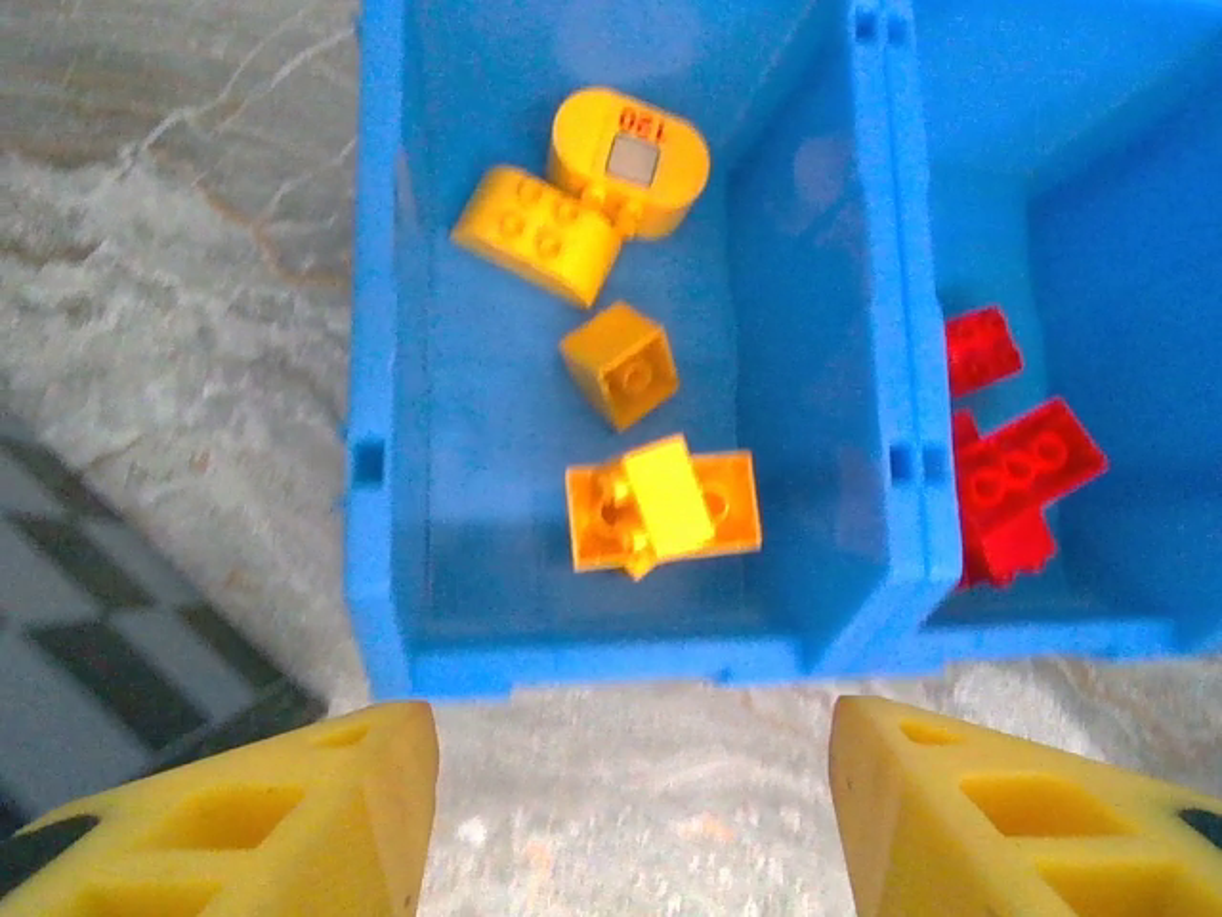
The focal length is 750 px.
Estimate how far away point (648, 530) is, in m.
0.216
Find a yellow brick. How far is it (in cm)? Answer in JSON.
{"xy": [520, 220], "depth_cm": 29.0}
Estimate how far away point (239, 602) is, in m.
0.273
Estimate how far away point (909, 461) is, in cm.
21.0
